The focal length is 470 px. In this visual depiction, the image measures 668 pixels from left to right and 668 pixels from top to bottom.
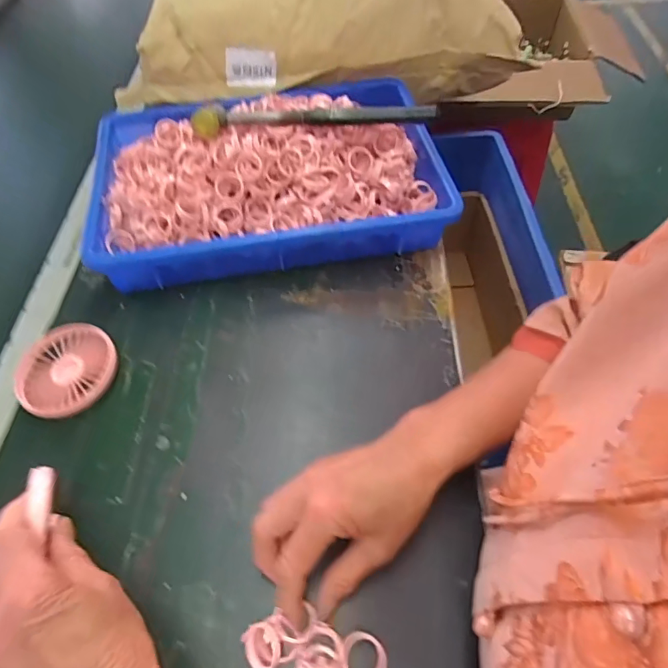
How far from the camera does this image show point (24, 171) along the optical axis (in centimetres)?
146.7

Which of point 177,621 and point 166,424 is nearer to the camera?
point 177,621

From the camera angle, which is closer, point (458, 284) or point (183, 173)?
point (183, 173)

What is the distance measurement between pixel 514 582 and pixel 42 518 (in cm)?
27.3

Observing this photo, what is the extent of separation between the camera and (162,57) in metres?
0.529

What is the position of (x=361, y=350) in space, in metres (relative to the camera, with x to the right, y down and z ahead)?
(0.025, 0.015, 0.442)

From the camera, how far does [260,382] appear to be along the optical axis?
1.375ft

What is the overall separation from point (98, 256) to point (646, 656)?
1.474 feet

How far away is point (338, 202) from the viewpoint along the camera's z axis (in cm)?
45.7

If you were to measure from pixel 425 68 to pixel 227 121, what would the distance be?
10.53 inches

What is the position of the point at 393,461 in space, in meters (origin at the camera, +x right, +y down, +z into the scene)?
(0.039, 0.085, 0.319)

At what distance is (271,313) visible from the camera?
462 millimetres

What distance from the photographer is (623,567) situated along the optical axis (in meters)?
0.189

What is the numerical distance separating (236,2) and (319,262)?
12.41 inches

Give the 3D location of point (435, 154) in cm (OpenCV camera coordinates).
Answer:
(10.6, -19.0, 49.8)

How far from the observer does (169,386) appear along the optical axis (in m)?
0.415

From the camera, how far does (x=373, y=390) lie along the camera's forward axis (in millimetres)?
421

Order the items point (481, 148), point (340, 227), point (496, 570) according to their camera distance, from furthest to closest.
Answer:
point (481, 148)
point (340, 227)
point (496, 570)

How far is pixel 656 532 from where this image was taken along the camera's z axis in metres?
0.189

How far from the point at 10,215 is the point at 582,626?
1.799 meters

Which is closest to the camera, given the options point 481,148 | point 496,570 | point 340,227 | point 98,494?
point 496,570

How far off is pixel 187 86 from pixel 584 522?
0.579 metres

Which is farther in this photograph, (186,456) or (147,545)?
(186,456)
